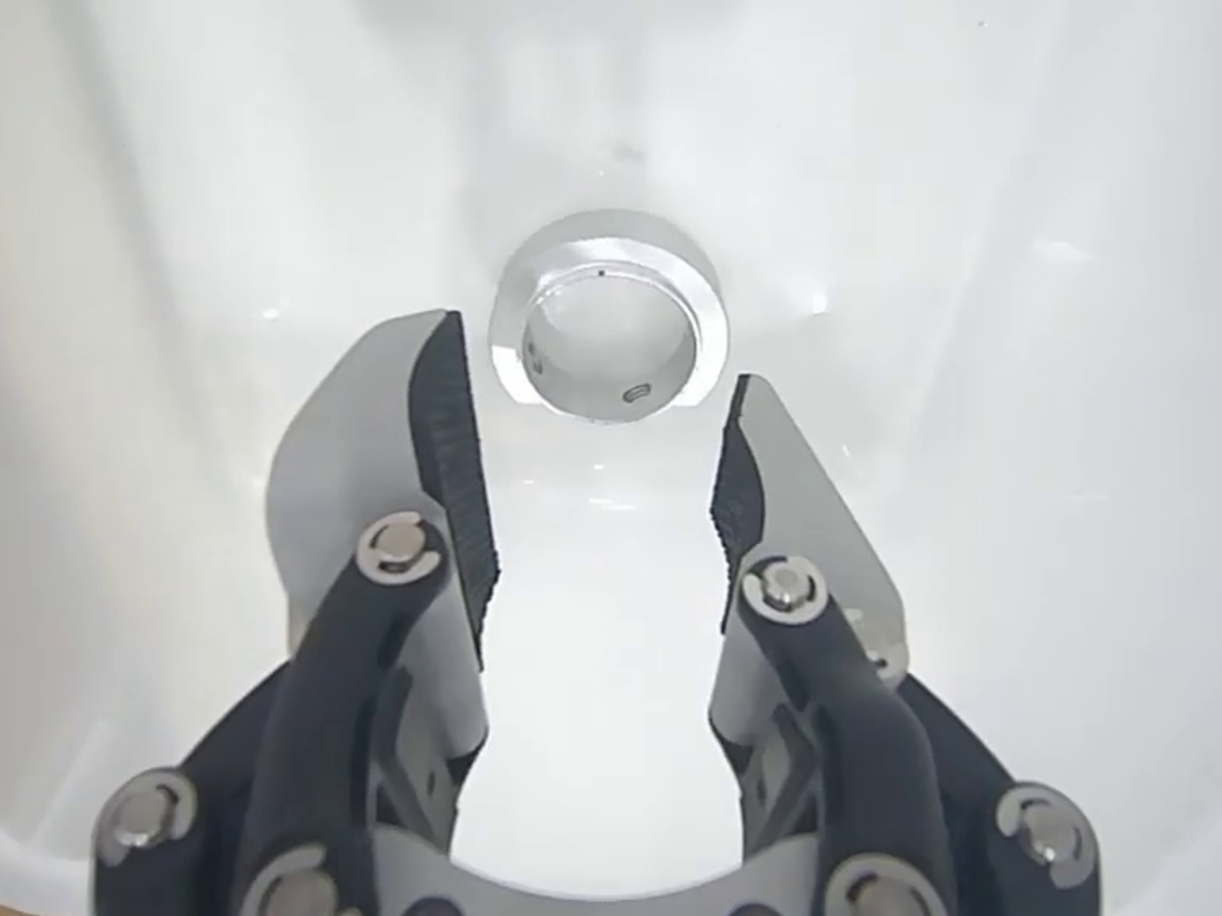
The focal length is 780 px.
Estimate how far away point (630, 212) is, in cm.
15.6
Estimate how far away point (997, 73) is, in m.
0.141
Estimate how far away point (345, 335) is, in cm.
17.3
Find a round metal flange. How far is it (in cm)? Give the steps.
Location: (607, 326)
Endpoints: (491, 316), (725, 316)
Apparent size = 725 - 491 = 234 px
True size ≈ 4.8 cm
Depth = focal length × true size / apparent size = 780 × 4.8 / 234 = 16.0 cm
